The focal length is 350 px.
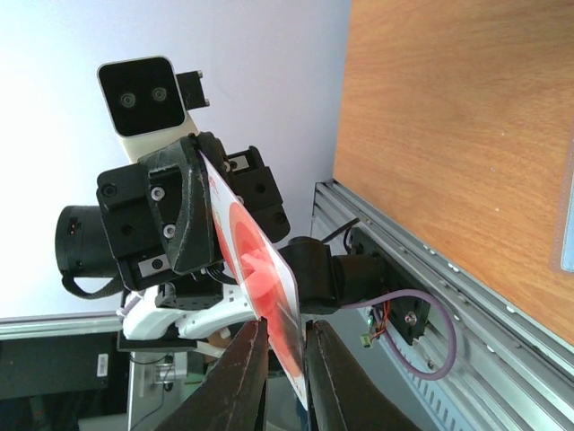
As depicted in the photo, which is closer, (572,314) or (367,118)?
(572,314)

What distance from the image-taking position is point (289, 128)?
0.680 metres

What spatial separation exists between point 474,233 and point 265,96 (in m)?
0.460

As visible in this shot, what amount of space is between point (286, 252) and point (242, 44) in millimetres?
400

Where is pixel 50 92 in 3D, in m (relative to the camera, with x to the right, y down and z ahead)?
(-0.387, -0.198, 0.577)

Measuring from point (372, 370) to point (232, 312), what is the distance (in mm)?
221

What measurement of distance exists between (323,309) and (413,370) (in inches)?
4.46

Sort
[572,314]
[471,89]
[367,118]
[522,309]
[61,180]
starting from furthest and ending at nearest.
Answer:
[61,180] > [367,118] > [471,89] > [522,309] > [572,314]

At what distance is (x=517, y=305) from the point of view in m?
0.268

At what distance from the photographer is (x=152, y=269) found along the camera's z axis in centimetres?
19.8

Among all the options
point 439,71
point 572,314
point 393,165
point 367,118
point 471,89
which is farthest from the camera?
point 367,118

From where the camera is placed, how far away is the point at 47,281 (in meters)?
0.687

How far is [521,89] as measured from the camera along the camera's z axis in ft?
0.857

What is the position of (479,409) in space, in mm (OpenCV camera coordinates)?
(170, 171, 304)

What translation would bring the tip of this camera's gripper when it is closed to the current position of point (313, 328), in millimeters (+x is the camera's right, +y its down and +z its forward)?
(6, -6, -10)

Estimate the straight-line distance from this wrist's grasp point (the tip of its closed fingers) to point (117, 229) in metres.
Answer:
0.136

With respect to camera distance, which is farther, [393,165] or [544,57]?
[393,165]

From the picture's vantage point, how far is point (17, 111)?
22.70 inches

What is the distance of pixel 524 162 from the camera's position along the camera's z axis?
26.0 cm

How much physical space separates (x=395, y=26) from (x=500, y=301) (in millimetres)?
338

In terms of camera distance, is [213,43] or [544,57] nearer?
[544,57]

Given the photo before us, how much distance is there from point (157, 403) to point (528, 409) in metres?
0.850

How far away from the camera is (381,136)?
0.470 m

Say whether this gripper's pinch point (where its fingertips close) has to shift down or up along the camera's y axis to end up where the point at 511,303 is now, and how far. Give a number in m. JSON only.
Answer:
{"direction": "down", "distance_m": 0.038}

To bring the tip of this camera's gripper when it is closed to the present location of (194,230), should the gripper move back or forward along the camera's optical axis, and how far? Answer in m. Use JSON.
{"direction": "forward", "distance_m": 0.057}

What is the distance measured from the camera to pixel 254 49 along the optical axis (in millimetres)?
620

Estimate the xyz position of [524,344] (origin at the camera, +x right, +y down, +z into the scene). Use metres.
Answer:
(0.188, 0.103, 0.273)
